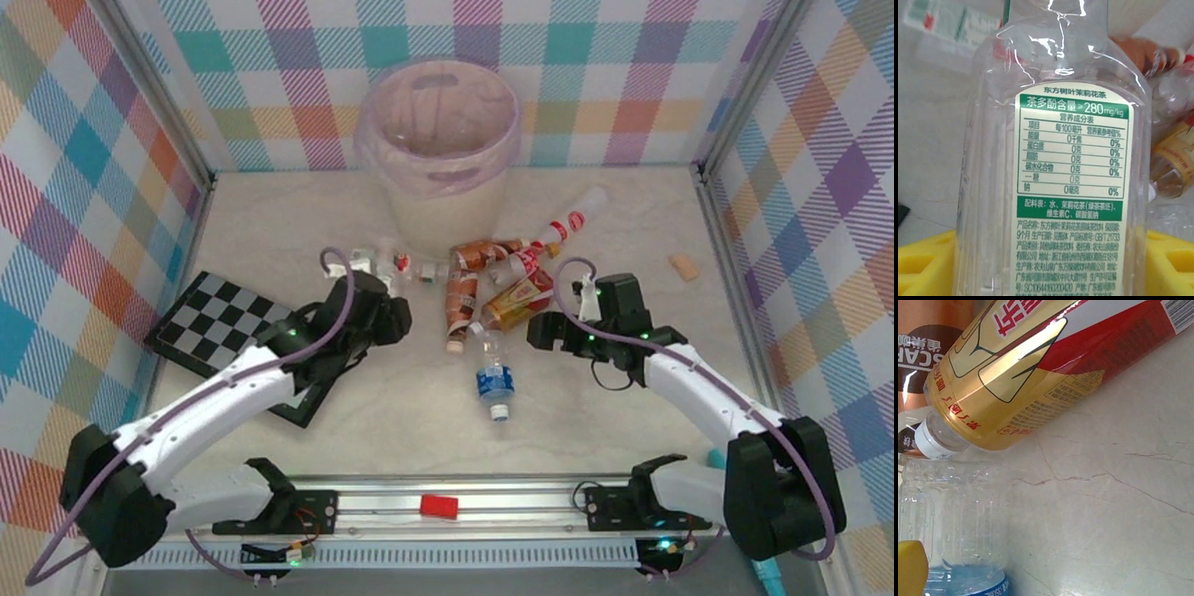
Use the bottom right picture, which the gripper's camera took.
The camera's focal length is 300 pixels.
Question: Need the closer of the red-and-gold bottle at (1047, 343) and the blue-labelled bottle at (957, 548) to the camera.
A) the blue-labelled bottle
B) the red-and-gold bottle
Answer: B)

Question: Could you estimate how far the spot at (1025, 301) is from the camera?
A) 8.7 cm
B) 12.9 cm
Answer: B)

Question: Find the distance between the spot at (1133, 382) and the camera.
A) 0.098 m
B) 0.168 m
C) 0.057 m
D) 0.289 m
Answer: B)

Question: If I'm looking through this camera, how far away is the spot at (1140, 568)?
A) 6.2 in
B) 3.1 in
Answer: A)

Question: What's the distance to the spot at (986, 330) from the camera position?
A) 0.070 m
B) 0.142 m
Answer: B)

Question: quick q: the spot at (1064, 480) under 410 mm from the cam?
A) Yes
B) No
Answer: A)

